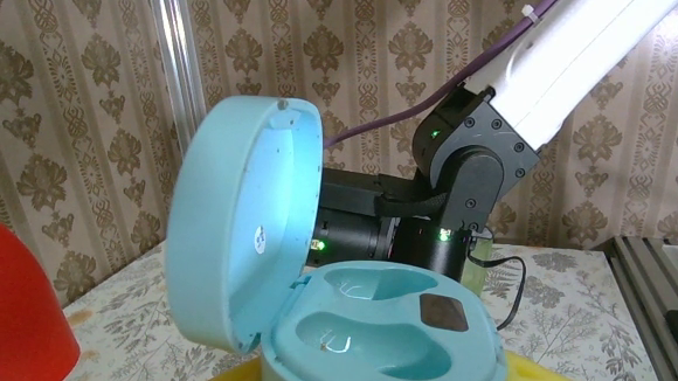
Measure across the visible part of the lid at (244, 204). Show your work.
True size: about 4.7 cm
Endpoints: (217, 346), (265, 97)
Size in pixels = sqrt((265 - 217)^2 + (346 - 97)^2) = 254 px
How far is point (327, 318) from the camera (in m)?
0.082
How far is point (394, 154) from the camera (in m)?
0.765
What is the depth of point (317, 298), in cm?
8.8
